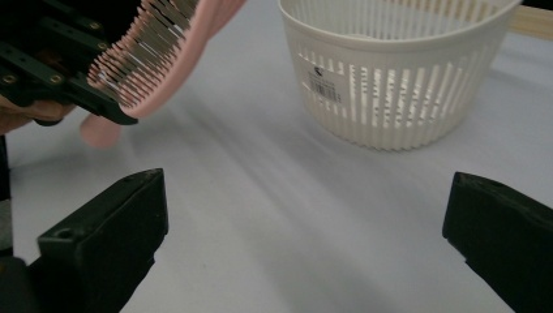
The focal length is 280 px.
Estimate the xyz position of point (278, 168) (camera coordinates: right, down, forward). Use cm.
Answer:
(0.2, 1.1, 24.3)

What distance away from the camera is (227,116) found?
0.301 m

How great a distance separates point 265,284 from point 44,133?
0.352 meters

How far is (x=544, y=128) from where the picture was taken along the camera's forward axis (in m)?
0.213

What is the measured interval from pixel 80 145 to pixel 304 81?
0.274 m

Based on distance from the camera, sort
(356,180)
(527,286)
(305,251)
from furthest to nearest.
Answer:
(356,180) > (305,251) > (527,286)

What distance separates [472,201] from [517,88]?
235 millimetres

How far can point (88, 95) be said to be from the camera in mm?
175

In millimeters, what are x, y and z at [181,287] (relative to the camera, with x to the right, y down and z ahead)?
(-66, 92, 197)

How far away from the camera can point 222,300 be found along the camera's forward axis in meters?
0.185

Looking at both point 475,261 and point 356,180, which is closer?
point 475,261

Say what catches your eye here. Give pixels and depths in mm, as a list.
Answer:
- white basket [398, 72]: 166 mm

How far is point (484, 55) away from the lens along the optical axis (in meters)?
0.166

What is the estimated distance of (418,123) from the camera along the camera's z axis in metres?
0.200

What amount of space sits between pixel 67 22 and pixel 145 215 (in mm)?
207

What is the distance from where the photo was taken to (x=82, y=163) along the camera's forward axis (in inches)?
12.05

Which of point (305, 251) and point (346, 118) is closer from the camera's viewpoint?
point (305, 251)

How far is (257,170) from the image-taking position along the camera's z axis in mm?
247
